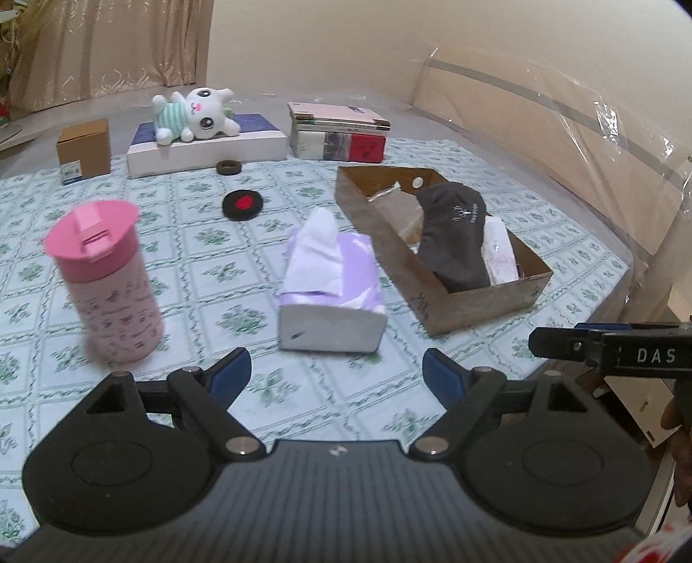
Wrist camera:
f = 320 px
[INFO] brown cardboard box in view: yes
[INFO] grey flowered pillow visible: no
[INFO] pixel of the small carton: (84, 151)
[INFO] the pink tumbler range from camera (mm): 213
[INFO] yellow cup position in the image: no yellow cup in this image
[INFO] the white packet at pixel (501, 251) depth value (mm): 408
